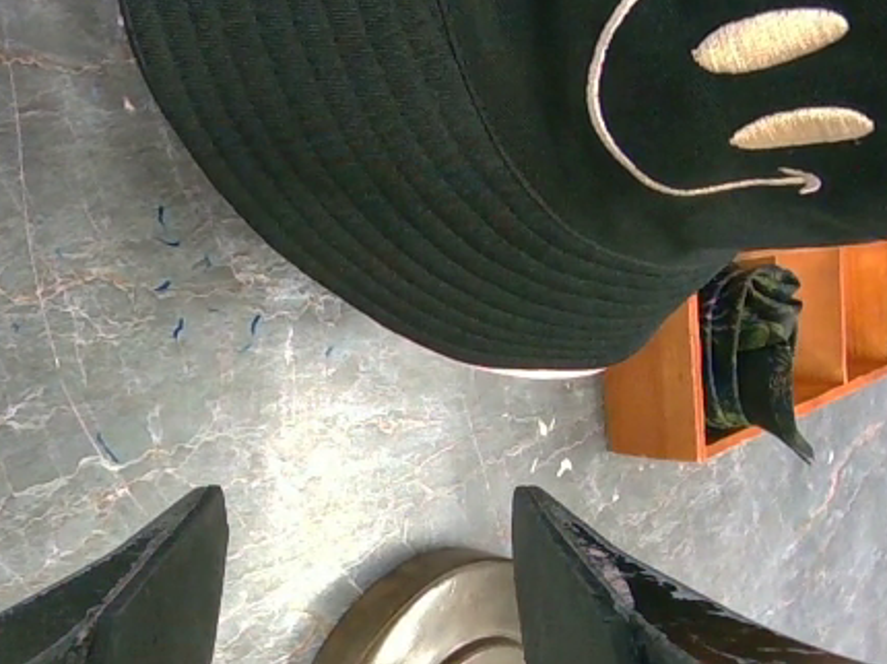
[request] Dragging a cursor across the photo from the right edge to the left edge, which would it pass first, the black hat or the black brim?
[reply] the black hat
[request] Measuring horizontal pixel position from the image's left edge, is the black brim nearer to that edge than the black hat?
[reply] yes
